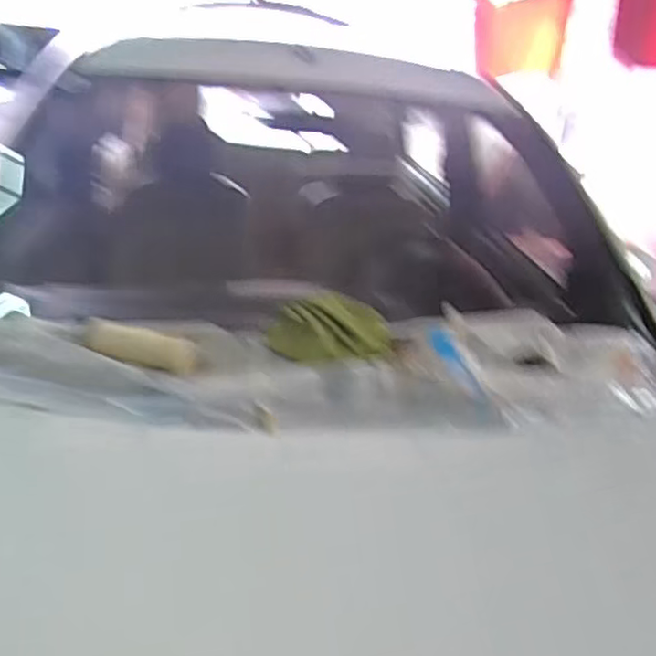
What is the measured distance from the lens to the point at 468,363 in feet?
3.453

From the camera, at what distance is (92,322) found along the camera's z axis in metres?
1.015

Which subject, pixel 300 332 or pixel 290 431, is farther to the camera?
pixel 300 332

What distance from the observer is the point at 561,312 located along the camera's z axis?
155.9cm

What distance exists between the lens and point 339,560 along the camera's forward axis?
903 millimetres

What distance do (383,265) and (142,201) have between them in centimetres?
97.3

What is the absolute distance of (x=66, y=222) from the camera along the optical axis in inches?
86.33

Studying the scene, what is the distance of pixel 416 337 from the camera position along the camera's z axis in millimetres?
1090

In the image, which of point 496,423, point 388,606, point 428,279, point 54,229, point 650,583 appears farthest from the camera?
point 54,229

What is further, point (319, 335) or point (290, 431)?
point (319, 335)

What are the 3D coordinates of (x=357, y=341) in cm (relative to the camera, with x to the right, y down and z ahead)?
(4.7, 2.1, 102.5)

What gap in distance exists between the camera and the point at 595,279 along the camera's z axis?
57.34 inches

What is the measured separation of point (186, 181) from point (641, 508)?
177.0 cm

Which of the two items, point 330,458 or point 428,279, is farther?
point 428,279

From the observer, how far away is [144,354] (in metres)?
0.987

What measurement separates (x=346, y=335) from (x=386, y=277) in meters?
0.728

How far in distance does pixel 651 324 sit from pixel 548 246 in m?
1.124

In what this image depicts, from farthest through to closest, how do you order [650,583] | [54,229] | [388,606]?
[54,229] > [650,583] > [388,606]

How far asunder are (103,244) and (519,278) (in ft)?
4.590

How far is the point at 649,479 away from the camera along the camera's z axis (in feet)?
3.532

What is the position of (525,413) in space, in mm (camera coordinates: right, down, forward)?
(311, 134, 1019)

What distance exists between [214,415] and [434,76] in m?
1.791

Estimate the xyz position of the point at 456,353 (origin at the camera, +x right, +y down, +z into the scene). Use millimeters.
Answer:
(212, 42, 1071)
